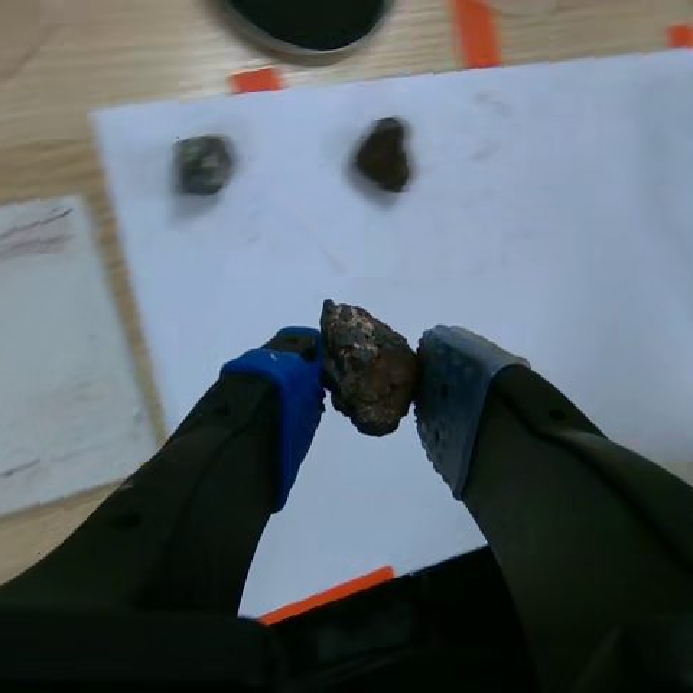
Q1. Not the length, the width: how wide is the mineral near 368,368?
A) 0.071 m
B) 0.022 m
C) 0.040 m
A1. B)

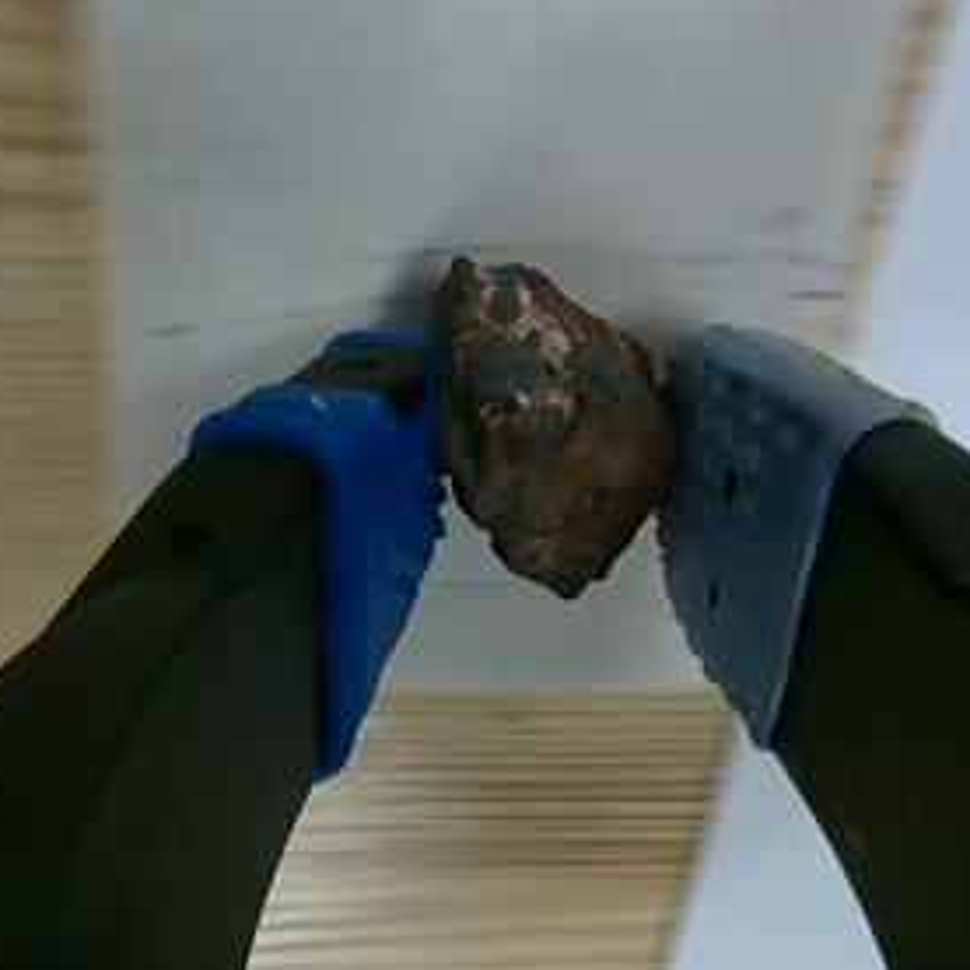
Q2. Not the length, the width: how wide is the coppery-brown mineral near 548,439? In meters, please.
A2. 0.021 m

